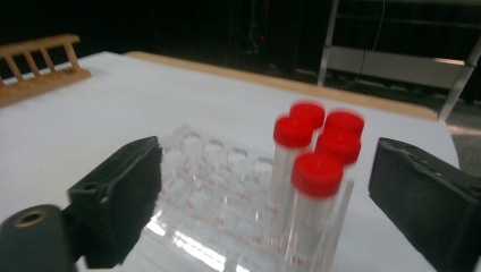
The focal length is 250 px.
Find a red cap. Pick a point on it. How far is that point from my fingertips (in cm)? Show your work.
Where the fingertips would meet: pixel (259, 150), depth ~ 11.2 cm
Red cap: pixel (315, 178), depth ~ 10.2 cm
Forward = object depth - fingertip depth = 10.2 - 11.2 = -1.0 cm
Right of the fingertips ~ 2.3 cm
Down from the fingertips ~ 1.1 cm
Distance = sqrt(forward**2 + right**2 + down**2) = sqrt((-1.0)**2 + 2.3**2 + 1.1**2) = 2.7 cm
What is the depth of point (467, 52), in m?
1.57
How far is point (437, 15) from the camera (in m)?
1.53
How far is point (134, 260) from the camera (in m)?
0.20
